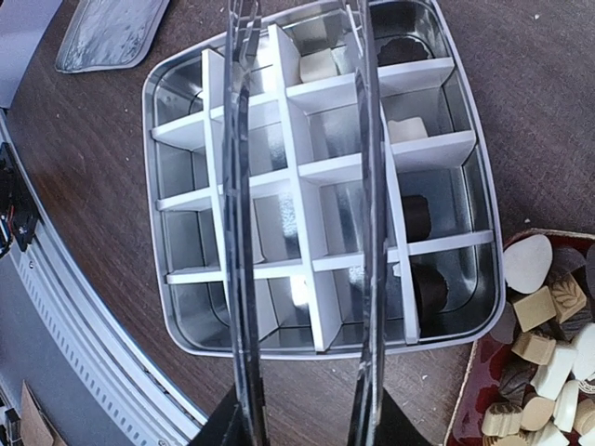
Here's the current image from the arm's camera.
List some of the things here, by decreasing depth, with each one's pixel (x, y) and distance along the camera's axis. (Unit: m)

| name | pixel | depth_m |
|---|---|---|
| white chocolate | [316, 66] | 0.170 |
| metal tray | [305, 153] | 0.169 |
| dark chocolate | [399, 49] | 0.157 |
| white grid divider | [323, 308] | 0.155 |
| dark chocolate | [417, 219] | 0.155 |
| dark chocolate | [503, 332] | 0.152 |
| dark chocolate | [430, 288] | 0.148 |
| white chocolate | [413, 128] | 0.144 |
| white chocolate | [527, 262] | 0.143 |
| caramel-colored chocolate | [534, 309] | 0.142 |
| dark chocolate | [517, 374] | 0.141 |
| caramel-colored chocolate | [503, 420] | 0.140 |
| caramel-colored chocolate | [535, 347] | 0.137 |
| dark chocolate | [566, 259] | 0.134 |
| caramel-colored chocolate | [568, 297] | 0.128 |

